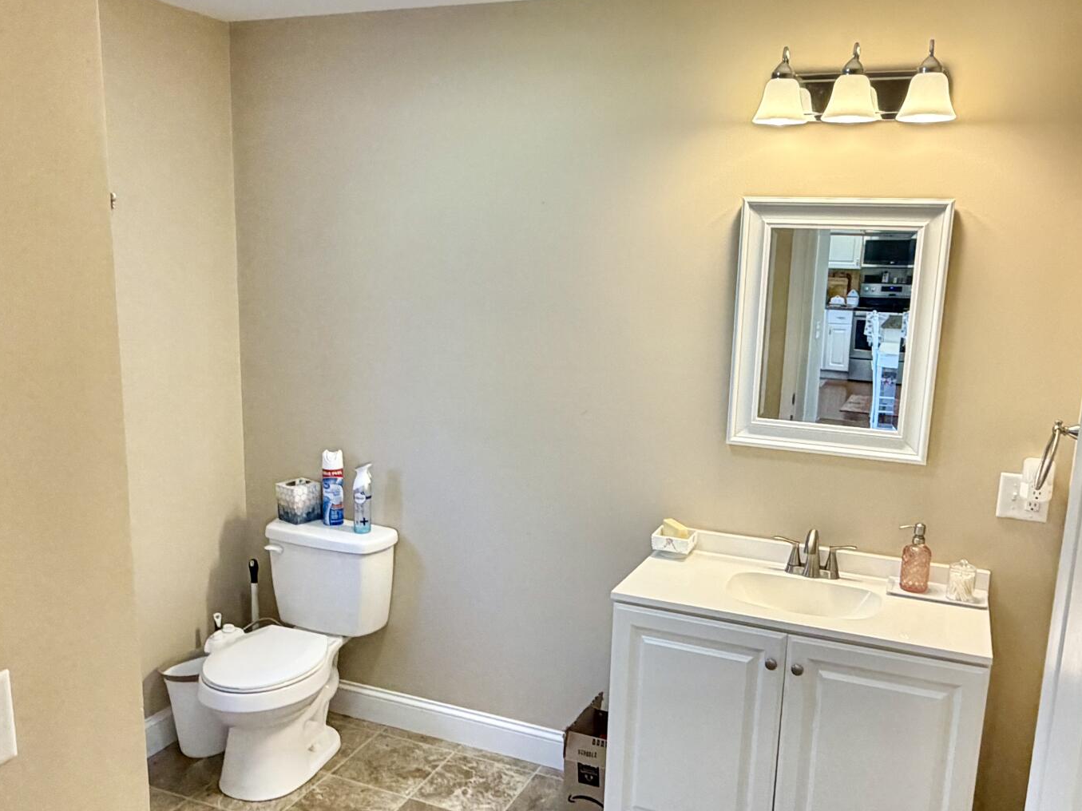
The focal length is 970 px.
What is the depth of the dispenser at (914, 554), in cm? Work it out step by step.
Opposite edges: (919, 522), (912, 594)
Actual size ~ 19.3 cm
Size in pixels = sqrt((919 - 912)**2 + (594 - 522)**2) = 72 px
Distance = focal length * actual size / size in pixels = 970 * 19.3 / 72 = 260.0 cm
